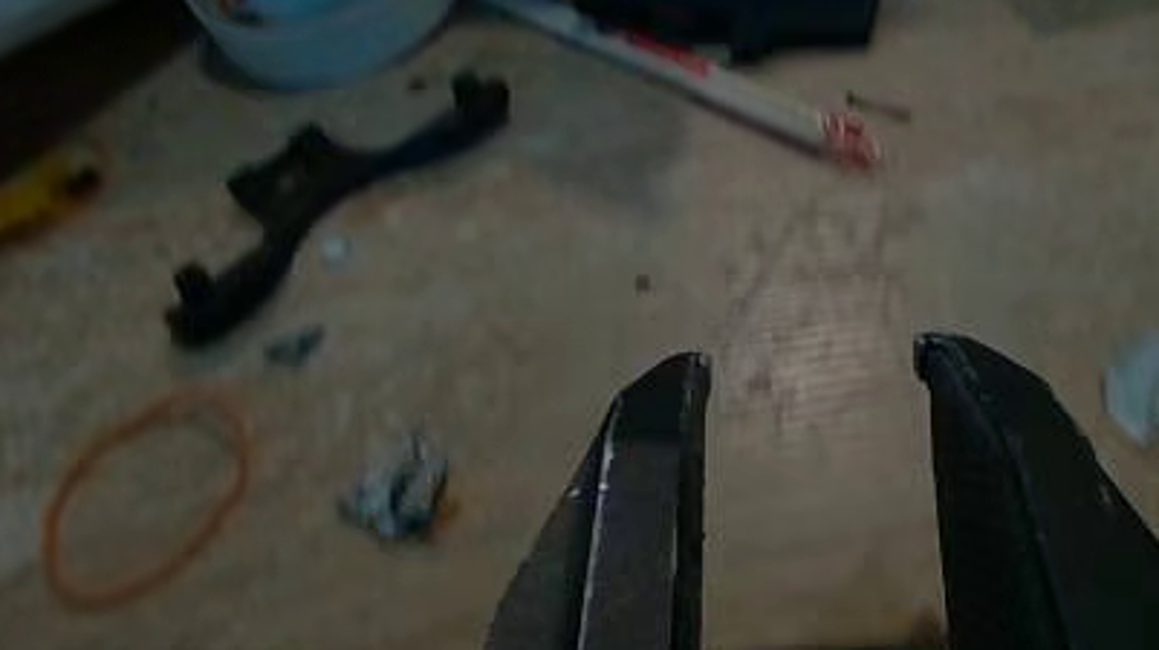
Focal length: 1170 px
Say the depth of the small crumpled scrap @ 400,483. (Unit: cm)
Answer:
It's 23.2 centimeters away.
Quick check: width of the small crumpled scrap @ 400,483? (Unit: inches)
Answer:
I'd put it at 0.8 inches.
